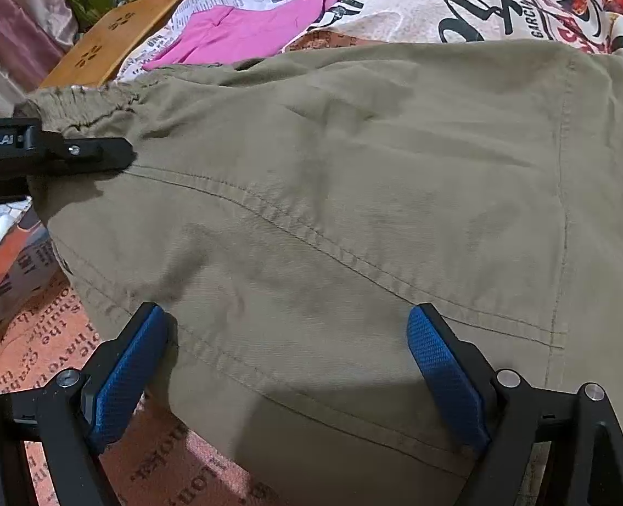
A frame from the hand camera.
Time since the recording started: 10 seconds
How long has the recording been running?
10 seconds
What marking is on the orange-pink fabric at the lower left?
Printed dark lettering
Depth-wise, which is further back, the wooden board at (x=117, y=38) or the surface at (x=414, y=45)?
wooden board at (x=117, y=38)
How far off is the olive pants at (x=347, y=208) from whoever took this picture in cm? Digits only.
13.4
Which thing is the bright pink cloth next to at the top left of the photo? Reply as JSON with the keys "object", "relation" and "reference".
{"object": "bright pink cloth", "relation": "next to", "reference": "wooden piece with cut-out shapes"}
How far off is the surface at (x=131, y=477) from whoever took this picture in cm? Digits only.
8.7
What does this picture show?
A close view of an olive-khaki garment with stitched seams, with black gripper parts around it and other colourful fabrics behind.
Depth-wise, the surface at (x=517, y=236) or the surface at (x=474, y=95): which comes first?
surface at (x=517, y=236)
